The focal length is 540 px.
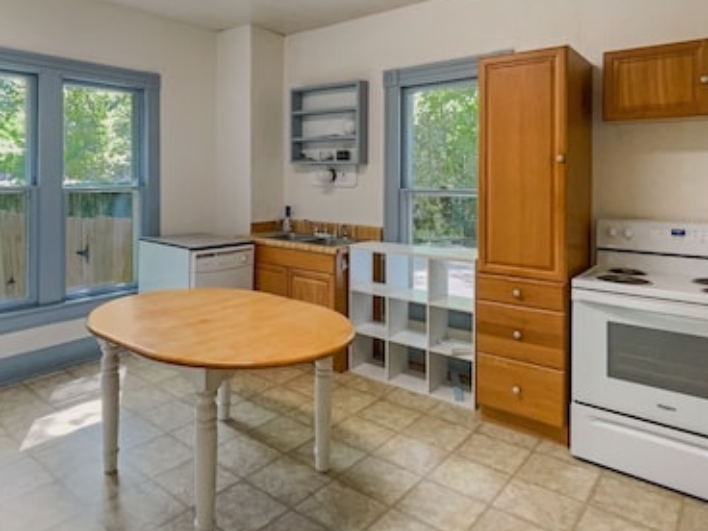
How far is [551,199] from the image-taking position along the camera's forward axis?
2969mm

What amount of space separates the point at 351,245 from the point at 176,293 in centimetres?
156

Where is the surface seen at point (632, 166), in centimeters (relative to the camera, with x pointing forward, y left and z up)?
(329, -158, 60)

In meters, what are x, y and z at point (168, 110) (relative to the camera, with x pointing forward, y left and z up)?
(4.23, 1.58, 1.32)

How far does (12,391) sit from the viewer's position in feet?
10.9

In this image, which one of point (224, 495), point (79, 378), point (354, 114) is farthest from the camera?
point (354, 114)

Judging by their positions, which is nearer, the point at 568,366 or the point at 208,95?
the point at 568,366

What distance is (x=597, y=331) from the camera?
2.92m

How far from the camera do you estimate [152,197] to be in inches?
166

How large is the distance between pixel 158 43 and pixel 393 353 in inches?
120

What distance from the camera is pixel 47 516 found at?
87.6 inches

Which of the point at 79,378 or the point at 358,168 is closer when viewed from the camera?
the point at 79,378

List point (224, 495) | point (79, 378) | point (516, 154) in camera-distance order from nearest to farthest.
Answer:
point (224, 495) < point (516, 154) < point (79, 378)

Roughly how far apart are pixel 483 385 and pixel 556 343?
1.64 feet

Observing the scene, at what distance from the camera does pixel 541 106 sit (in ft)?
9.55

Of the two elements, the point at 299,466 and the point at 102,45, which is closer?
the point at 299,466

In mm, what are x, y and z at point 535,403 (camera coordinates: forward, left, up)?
(3170, -939, -700)

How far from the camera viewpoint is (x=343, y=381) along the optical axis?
387 cm

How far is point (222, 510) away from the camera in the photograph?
2.38 meters

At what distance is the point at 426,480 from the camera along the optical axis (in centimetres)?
275

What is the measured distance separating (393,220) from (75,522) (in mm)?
2848

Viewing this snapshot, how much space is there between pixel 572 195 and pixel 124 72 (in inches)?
128

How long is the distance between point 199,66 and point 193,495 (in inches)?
136
